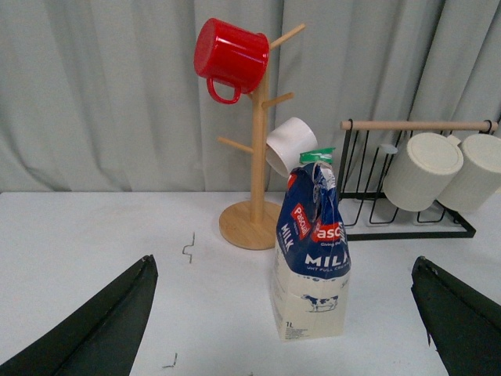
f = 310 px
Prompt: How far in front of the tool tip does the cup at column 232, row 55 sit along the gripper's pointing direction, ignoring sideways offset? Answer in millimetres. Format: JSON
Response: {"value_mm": 304}

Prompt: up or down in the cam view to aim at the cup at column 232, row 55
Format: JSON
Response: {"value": "up"}

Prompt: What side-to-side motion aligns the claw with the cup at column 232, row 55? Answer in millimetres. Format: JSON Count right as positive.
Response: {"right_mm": -29}

